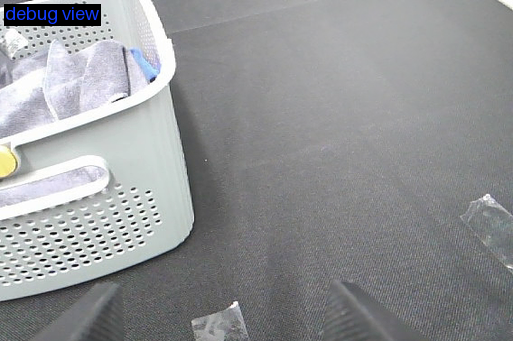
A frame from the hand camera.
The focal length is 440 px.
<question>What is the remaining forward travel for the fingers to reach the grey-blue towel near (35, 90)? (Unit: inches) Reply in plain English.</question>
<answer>In the gripper's forward direction, the gap from the tips to the grey-blue towel near (35, 90) measures 15.2 inches.</answer>
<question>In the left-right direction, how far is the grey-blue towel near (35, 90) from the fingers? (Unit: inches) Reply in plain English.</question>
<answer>I need to move sideways to line up with the grey-blue towel near (35, 90), and the move is 7.6 inches to the left.</answer>
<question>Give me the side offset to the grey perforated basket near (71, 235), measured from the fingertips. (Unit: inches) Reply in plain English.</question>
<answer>The lateral move that lines the hand up with the grey perforated basket near (71, 235) is 4.8 inches to the left.</answer>
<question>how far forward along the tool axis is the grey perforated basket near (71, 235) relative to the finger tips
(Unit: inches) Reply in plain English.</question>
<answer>Along where the gripper points, the separation between its tips and the grey perforated basket near (71, 235) is 9.3 inches.</answer>
